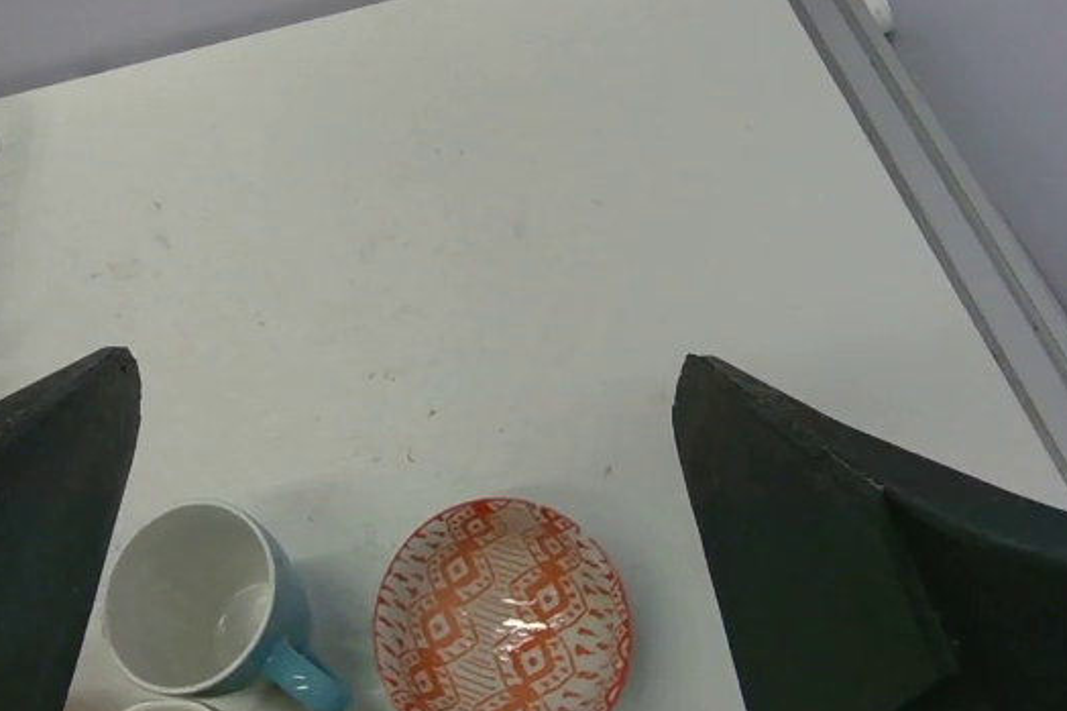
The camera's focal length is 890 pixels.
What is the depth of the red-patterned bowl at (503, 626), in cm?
40.9
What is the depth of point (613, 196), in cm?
58.0
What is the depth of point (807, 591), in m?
0.10
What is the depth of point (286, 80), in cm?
69.0
